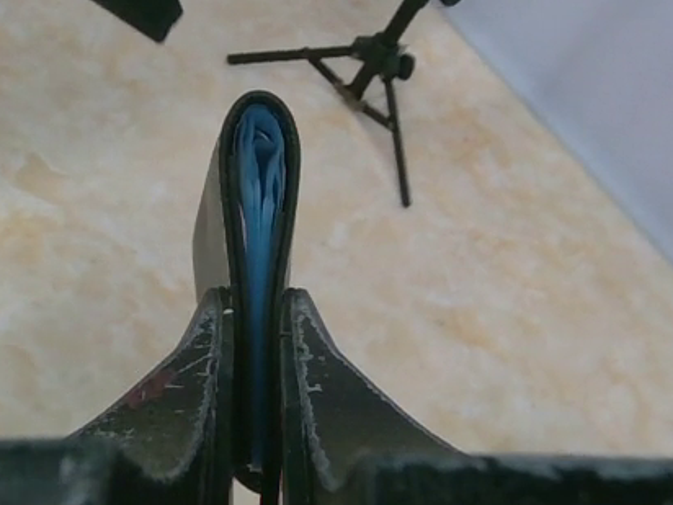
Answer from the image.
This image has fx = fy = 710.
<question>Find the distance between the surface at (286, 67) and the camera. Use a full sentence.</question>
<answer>The camera sees the surface at (286, 67) at a depth of 23.4 in.</answer>
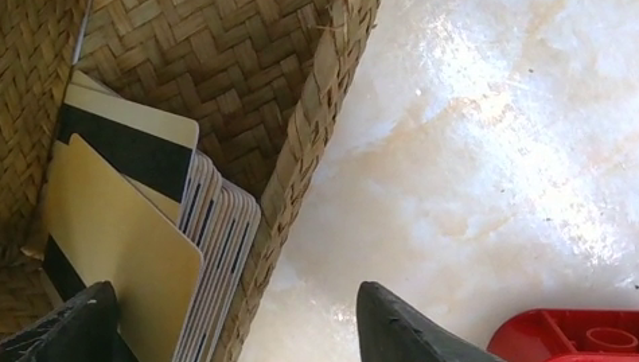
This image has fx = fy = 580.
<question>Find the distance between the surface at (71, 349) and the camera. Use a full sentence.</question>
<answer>The camera sees the surface at (71, 349) at a depth of 4.0 in.</answer>
